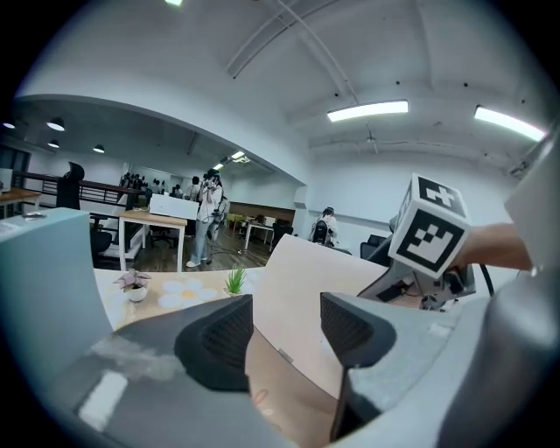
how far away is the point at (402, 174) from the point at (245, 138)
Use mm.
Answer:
3089 mm
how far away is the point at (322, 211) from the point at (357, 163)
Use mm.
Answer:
1420 mm
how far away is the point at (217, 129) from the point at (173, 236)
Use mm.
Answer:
2342 mm
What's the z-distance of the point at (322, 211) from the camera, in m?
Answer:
3.163 m
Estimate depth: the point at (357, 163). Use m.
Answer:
2.642 m
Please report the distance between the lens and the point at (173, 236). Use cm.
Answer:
239.8 cm
